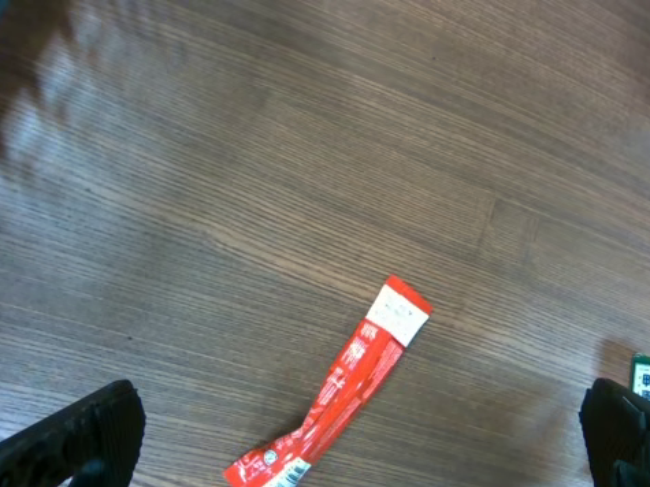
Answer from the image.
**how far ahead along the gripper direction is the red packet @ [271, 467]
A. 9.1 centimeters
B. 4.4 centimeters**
A

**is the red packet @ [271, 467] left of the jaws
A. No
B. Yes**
B

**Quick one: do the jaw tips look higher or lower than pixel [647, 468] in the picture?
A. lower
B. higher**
B

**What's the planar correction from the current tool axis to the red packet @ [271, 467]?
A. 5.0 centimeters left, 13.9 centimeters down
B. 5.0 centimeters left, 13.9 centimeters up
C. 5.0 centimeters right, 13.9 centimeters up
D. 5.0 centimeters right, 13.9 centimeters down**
A

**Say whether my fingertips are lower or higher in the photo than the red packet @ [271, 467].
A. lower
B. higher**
B

